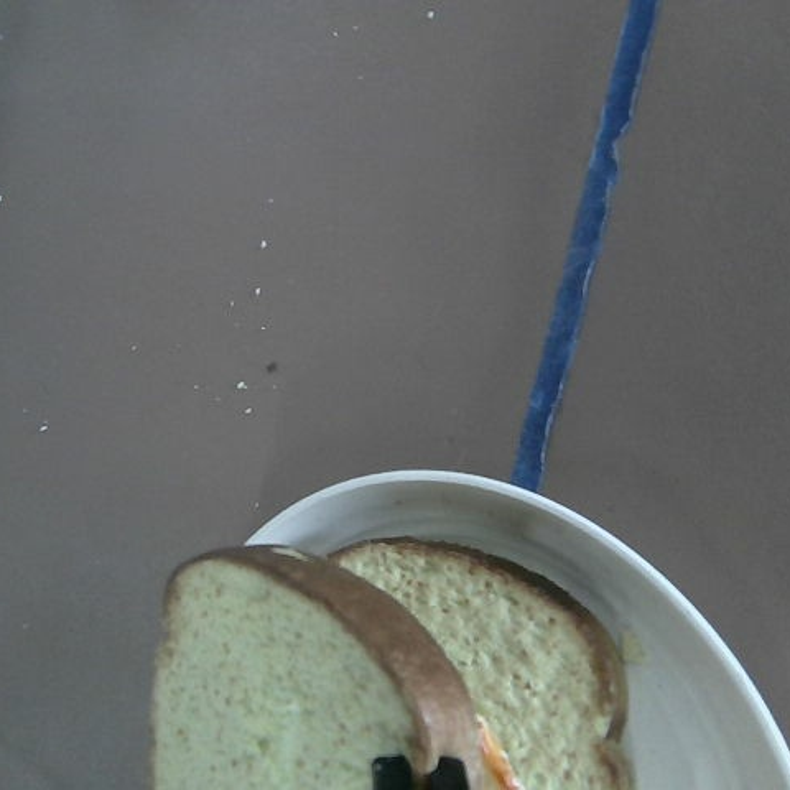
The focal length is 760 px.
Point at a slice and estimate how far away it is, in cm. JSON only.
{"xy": [295, 675], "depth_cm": 15.6}
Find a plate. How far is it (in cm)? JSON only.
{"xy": [701, 728], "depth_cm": 18.8}
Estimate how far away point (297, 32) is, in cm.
30.9
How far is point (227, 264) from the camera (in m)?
0.313
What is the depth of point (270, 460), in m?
0.289
